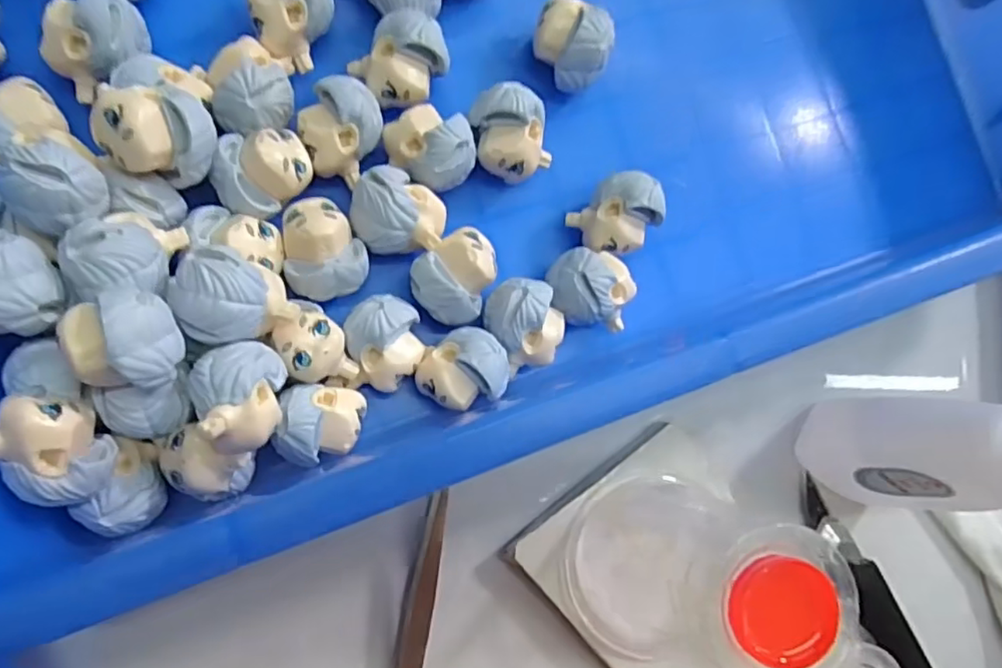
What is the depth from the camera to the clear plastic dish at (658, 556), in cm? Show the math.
Edges: (686, 480), (604, 648)
Actual size parallel to the image plane ~ 6.1 cm
Apparent size = sqrt((686 - 604)**2 + (648 - 480)**2) = 187 px
Focal length ~ 610 px
Depth = focal length * actual size / apparent size = 610 * 6.1 / 187 = 19.9 cm
